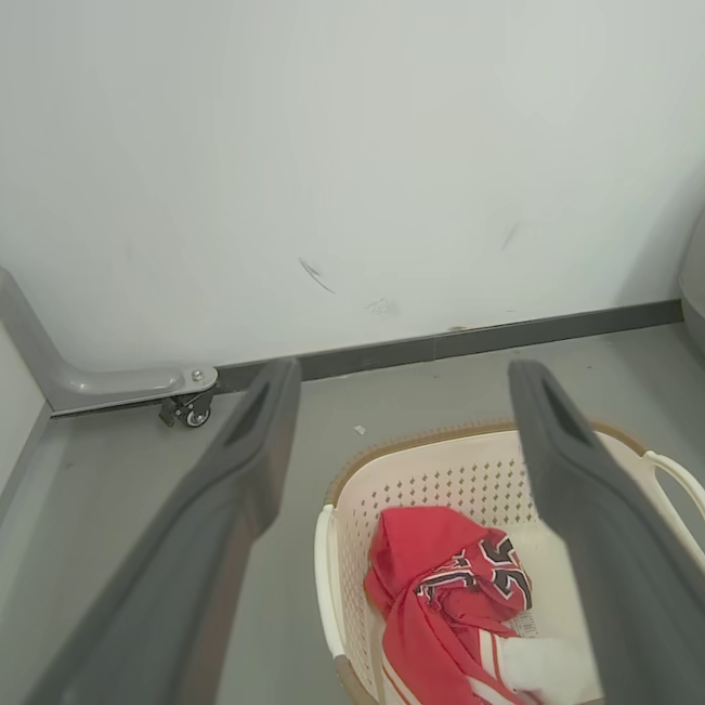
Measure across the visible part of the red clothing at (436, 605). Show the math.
Actual size ≈ 13.1 cm
Opposite edges: (376, 605), (530, 605)
Size in the image = 530 - 376 = 154 px
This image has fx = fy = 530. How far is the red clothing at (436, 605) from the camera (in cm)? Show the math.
Depth = focal length · actual size / size in the image = 530 · 13.1 / 154 = 45.1 cm
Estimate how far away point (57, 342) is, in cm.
63.2
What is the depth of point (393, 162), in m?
0.590
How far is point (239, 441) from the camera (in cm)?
8.2
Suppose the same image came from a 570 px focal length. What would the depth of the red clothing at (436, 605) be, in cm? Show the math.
Depth = focal length · actual size / size in the image = 570 · 13.1 / 154 = 48.5 cm
